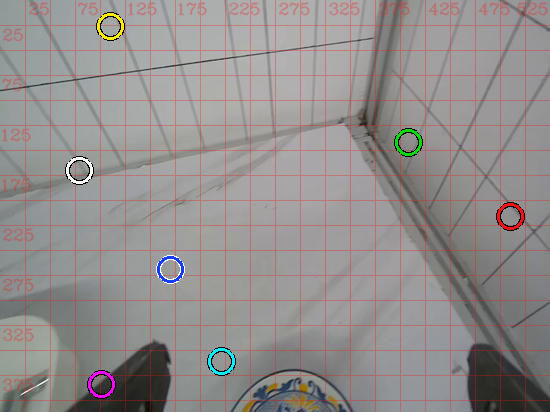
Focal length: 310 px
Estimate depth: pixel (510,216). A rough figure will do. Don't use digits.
Thirty-four centimetres
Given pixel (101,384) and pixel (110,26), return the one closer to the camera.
Pixel (101,384)
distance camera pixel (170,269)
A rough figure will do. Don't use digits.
Forty-three centimetres
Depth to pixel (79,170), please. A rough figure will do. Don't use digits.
Fifty-six centimetres
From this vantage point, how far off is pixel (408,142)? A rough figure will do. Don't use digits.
Fifty-one centimetres
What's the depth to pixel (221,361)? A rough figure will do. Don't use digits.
Thirty-six centimetres
